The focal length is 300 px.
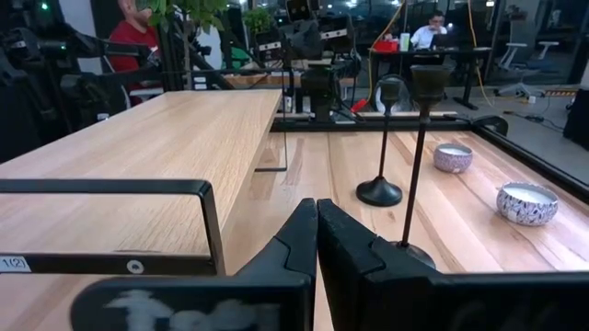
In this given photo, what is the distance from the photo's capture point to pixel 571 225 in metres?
0.372

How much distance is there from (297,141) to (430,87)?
465 mm

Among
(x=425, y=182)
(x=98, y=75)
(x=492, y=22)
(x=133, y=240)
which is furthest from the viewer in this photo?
(x=492, y=22)

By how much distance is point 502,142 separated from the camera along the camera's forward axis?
61.1 centimetres

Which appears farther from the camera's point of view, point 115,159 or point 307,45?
point 307,45

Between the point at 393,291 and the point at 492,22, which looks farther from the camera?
the point at 492,22

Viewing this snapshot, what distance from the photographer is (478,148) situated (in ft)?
2.025

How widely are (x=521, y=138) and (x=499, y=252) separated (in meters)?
3.371

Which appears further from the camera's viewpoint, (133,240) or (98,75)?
(98,75)

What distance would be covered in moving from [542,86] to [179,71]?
18.085ft

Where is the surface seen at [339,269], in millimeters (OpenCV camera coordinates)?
(12, 26, 75)

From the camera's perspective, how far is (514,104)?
4073mm

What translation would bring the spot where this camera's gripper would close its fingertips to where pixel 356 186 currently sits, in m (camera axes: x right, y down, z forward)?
(0.092, 0.016, 0.375)

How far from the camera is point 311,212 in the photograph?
0.091 metres

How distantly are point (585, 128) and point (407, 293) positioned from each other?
3.786 metres

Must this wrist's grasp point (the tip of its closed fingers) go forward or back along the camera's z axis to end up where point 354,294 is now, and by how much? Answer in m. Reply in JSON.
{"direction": "back", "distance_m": 0.046}

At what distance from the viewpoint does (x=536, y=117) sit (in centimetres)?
353.5

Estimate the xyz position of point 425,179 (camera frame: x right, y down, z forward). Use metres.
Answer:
(0.221, 0.025, 0.497)

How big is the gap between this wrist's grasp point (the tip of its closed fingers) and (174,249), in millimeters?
70

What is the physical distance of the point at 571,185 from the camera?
44.3 centimetres

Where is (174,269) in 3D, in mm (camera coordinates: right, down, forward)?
(-52, 46, 131)

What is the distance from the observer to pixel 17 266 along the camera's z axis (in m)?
0.133

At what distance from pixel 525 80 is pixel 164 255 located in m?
5.751

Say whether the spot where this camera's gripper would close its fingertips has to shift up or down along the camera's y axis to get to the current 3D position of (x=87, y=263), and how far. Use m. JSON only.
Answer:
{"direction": "down", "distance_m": 0.025}

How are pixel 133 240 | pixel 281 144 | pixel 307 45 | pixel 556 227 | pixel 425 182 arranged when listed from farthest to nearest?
pixel 281 144
pixel 307 45
pixel 425 182
pixel 556 227
pixel 133 240

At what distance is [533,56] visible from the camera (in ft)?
14.315

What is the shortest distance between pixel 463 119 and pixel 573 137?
3.077 metres
